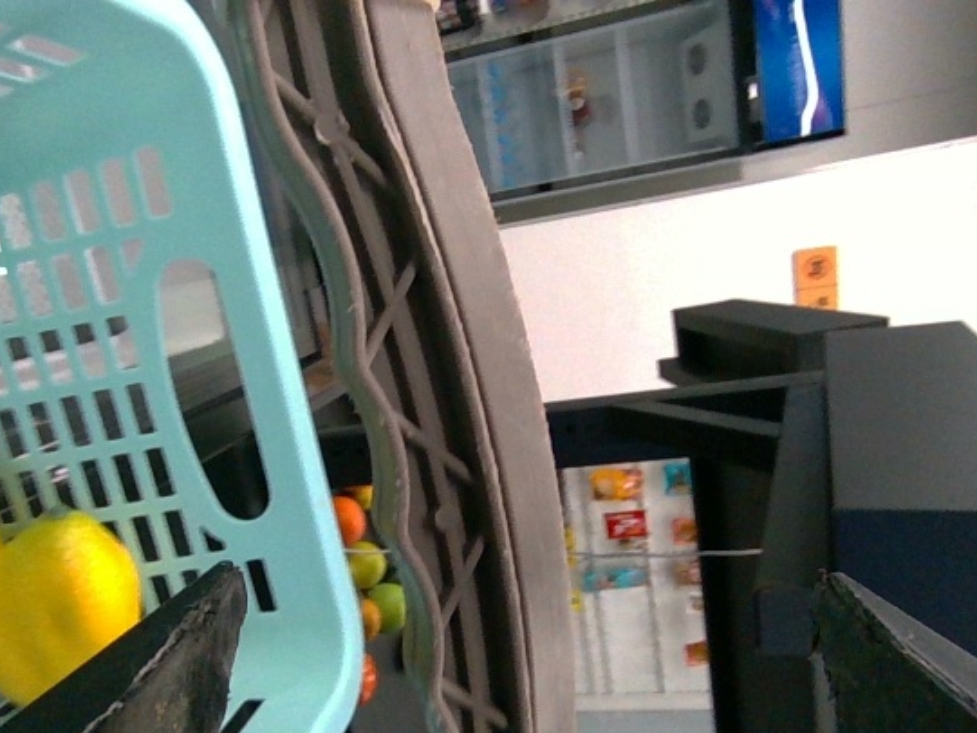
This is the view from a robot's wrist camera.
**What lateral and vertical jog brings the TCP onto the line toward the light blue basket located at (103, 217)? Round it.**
0.15 m left / 0.00 m up.

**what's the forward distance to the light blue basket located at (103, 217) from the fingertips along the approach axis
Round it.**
0.21 m.

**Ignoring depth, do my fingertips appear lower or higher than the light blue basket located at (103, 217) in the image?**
Lower.

